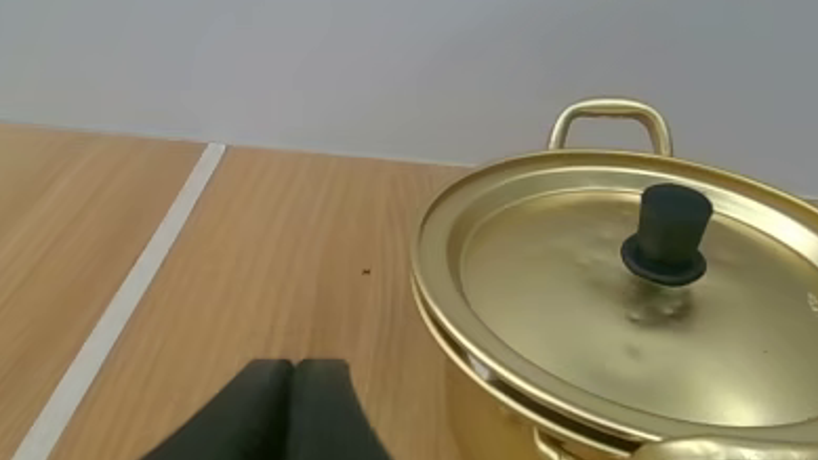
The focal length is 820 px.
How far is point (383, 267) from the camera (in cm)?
40.1
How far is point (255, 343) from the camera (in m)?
0.35
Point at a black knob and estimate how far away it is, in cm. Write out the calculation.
Position in the image: (661, 253)
Endpoints: (661, 284), (672, 184)
Size in the image = √((672 - 661)² + (284 - 184)²) = 101 px
Actual size ≈ 3.3 cm
Distance from the camera = focal length × actual size / size in the image = 820 × 3.3 / 101 = 26.8 cm
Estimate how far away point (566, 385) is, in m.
0.23
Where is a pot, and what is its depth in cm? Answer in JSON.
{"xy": [686, 353], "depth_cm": 24.1}
